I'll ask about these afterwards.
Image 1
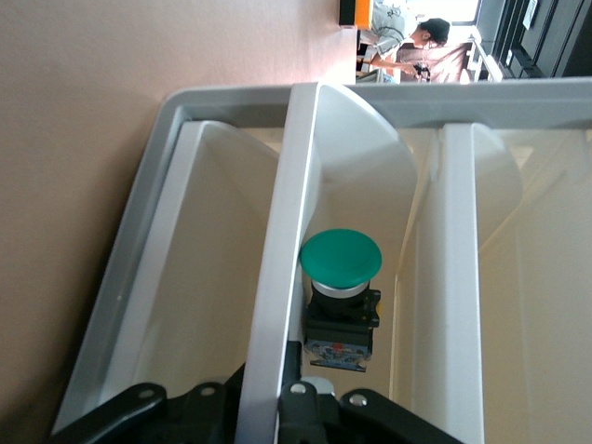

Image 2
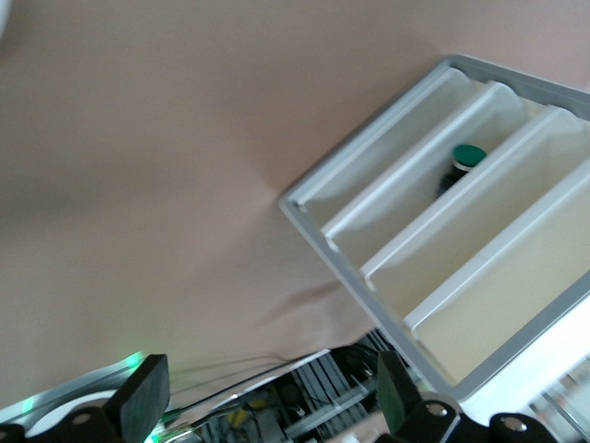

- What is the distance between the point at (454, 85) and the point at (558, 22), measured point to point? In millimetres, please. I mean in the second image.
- The distance is about 216 mm.
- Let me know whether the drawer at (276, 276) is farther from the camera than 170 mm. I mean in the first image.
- no
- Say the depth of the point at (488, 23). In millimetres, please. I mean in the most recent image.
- The point at (488, 23) sits about 436 mm away.
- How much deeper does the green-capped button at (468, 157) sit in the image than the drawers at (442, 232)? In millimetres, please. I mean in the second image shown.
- I'd say 52 mm.
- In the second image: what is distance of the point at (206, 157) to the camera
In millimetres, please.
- I'd estimate 370 mm.
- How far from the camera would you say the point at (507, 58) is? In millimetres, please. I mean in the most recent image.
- 488 mm or so.
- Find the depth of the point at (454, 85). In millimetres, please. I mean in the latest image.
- 428 mm.
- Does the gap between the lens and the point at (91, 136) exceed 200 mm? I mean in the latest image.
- yes
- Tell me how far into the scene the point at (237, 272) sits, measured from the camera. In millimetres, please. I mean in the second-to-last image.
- The point at (237, 272) sits about 237 mm away.
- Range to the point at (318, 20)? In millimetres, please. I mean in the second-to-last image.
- It's roughly 591 mm from the lens.
